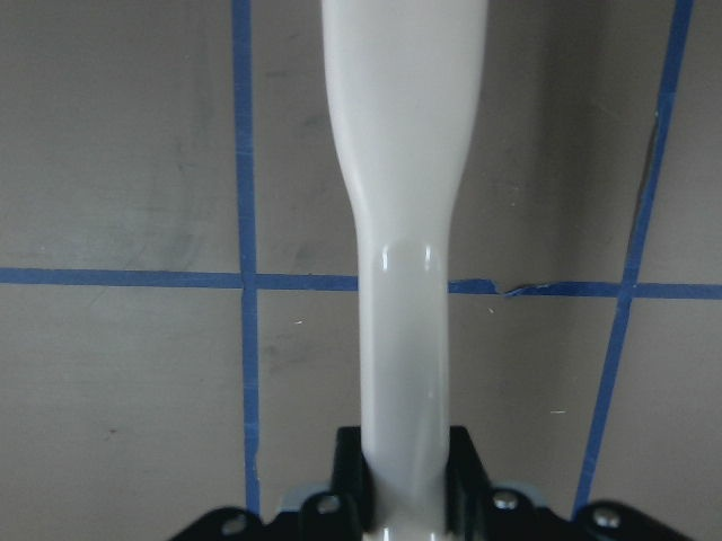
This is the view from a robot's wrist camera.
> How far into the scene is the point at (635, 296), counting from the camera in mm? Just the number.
332
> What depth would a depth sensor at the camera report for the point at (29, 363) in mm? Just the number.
334
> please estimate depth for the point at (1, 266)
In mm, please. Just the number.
314
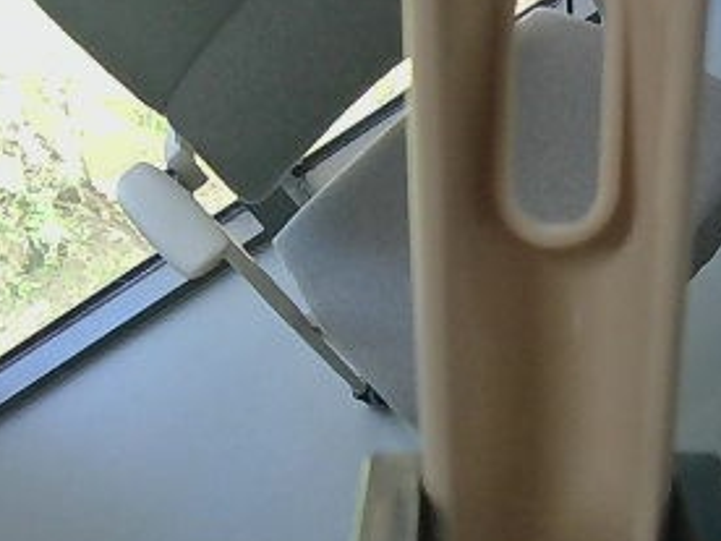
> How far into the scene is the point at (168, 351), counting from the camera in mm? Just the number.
2179
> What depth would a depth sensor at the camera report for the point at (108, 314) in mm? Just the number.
2321
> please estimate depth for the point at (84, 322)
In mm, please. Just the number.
2345
